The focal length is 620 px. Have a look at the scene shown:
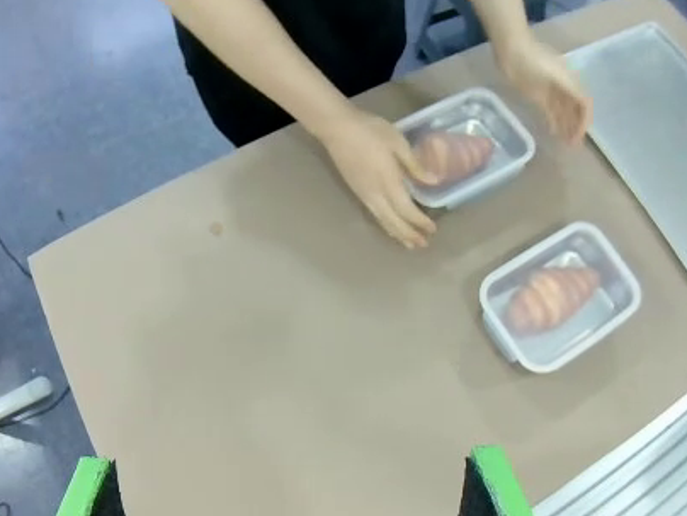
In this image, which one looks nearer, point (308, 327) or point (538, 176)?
point (308, 327)

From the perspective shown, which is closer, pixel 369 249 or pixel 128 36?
pixel 369 249

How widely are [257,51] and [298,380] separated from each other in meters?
0.386

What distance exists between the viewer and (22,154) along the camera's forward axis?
1.942m

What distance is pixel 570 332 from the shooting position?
2.446ft

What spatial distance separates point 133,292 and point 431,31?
1647 millimetres

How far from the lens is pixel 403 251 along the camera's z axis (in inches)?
31.22

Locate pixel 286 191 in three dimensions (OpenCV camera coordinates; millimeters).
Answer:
(-76, -90, 828)

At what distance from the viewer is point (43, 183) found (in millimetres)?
1892

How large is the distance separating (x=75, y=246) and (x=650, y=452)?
0.885 meters

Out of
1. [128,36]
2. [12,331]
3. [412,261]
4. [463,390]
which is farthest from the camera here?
[128,36]

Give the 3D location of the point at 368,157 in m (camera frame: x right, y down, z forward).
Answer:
(0.029, -0.116, 0.705)

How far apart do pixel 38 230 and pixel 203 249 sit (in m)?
1.306

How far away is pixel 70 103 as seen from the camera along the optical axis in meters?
2.022

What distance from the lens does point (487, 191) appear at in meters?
0.830

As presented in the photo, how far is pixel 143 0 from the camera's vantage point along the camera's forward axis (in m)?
2.221

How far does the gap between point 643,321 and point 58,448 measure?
1500mm

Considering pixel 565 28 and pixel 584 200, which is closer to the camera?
pixel 584 200

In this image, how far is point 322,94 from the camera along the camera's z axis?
2.295 feet

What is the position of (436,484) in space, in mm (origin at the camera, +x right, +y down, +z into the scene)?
(111, 260, 677)

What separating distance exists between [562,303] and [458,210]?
189 millimetres

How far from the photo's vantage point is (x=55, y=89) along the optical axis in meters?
2.051

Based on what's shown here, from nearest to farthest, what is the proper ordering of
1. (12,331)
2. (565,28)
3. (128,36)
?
(565,28)
(12,331)
(128,36)
